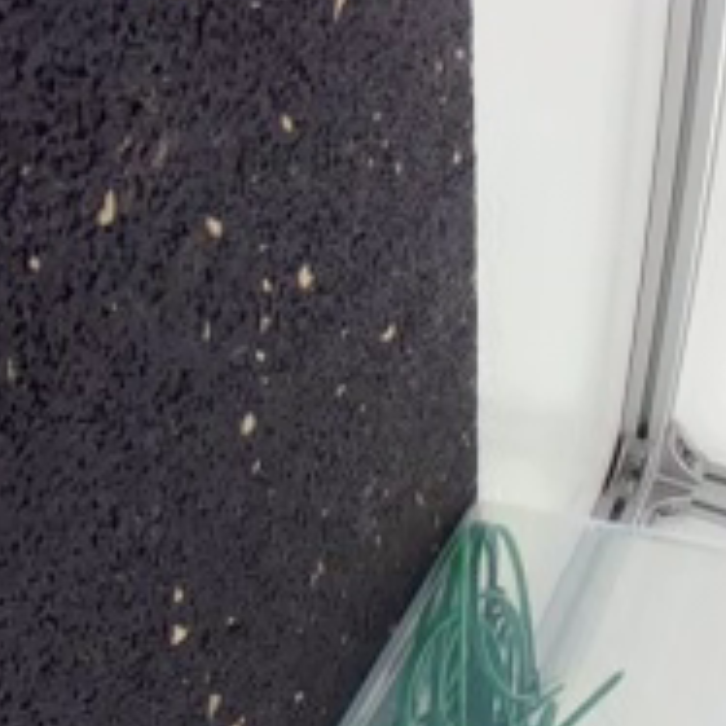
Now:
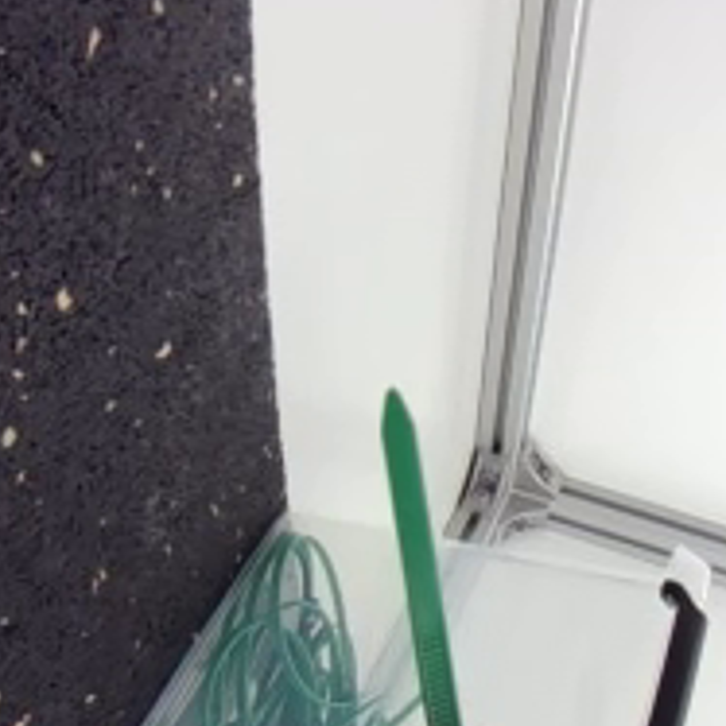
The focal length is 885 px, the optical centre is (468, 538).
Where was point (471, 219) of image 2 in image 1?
[627, 202]
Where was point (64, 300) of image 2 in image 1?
[305, 277]
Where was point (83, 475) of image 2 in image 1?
[311, 464]
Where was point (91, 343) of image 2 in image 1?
[326, 324]
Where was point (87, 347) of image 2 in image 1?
[323, 328]
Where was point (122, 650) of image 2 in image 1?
[330, 645]
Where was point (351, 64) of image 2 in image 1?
[540, 42]
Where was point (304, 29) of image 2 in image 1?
[504, 4]
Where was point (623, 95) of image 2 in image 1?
out of view
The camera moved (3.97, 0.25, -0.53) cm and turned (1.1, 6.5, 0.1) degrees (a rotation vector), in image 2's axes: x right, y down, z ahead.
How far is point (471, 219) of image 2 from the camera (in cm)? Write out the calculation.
Match in image 1: (627, 202)
Lens distortion: too large to triangulate
Depth ≈ 56.9 cm
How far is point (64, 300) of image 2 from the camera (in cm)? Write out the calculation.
Match in image 1: (305, 277)
Lens distortion: too large to triangulate
Depth ≈ 19.4 cm
